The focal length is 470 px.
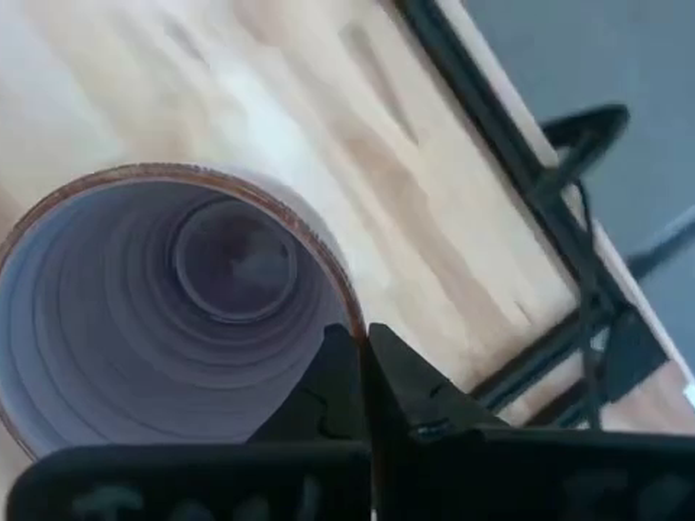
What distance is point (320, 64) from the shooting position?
35.9 cm

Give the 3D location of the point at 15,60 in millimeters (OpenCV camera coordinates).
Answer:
(-239, -145, 315)

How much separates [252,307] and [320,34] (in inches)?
10.37

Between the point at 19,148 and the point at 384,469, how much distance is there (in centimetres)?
36.4

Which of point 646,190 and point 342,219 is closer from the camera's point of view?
point 342,219

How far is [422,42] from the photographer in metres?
0.372

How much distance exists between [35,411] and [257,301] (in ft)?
0.267

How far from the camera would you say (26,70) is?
31.7 centimetres

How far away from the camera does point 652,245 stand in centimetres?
124.0

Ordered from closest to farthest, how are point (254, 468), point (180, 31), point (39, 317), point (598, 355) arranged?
point (254, 468) → point (39, 317) → point (180, 31) → point (598, 355)

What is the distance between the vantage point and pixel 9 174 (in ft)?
1.049

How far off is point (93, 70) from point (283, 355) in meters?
0.289

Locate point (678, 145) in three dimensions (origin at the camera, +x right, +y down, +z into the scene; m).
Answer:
(0.814, -0.285, 1.235)

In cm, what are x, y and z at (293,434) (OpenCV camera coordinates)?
(-0.7, 2.2, 5.9)

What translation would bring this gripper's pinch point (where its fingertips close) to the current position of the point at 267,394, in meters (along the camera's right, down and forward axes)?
(-0.027, 0.024, 0.041)

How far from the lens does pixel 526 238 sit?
404 millimetres

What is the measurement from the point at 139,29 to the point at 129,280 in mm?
266

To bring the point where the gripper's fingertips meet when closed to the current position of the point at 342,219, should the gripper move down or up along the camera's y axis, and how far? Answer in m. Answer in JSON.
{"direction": "up", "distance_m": 0.052}

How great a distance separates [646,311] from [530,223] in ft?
0.421

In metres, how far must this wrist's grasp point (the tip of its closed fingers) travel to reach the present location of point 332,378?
0.032

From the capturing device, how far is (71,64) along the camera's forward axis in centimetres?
32.3

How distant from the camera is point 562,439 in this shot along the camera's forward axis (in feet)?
0.125

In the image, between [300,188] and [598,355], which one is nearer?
[300,188]

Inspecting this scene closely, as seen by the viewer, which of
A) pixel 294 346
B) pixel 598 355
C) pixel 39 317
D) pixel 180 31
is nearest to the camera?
pixel 39 317

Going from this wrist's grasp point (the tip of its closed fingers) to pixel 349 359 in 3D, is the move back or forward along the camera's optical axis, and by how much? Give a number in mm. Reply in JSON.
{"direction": "back", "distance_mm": 23}

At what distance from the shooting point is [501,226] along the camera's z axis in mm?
399

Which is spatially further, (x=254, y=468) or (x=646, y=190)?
(x=646, y=190)
